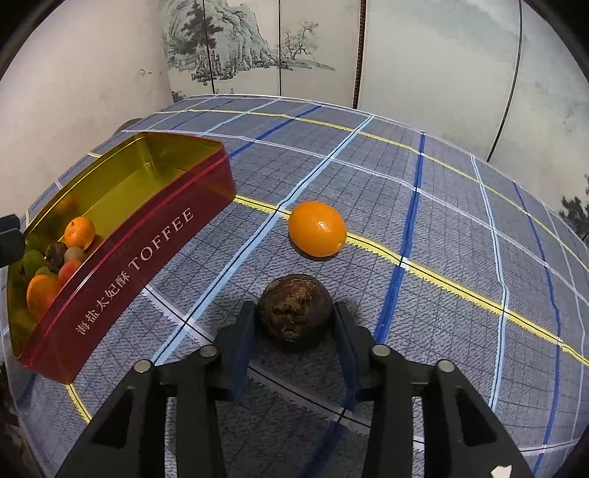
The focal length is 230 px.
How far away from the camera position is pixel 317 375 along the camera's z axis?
0.10 meters

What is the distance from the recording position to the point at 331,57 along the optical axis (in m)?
0.58

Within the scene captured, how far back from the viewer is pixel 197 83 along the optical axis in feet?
3.53

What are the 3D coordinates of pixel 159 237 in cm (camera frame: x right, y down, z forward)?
(-8.9, -0.9, 13.4)

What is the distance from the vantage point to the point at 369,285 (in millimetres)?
138

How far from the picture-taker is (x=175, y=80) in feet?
3.66

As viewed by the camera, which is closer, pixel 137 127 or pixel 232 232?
pixel 232 232

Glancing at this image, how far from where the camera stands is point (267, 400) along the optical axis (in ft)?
0.31

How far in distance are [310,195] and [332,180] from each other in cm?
3.5

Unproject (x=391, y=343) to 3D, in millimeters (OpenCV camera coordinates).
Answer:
(57, 54, 113)

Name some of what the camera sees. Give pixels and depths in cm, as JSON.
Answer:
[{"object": "tin", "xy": [147, 257], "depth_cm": 13.0}, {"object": "loose orange", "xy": [317, 228], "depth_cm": 13.3}, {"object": "rough brown fruit", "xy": [295, 313], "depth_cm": 10.2}]

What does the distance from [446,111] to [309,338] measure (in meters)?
0.76

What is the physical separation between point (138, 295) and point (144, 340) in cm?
3.6

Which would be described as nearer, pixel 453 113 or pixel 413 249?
pixel 413 249

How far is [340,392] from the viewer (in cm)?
9.8

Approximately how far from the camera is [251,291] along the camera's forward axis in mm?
136

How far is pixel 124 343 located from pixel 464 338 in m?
0.22

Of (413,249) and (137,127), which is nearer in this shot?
(413,249)
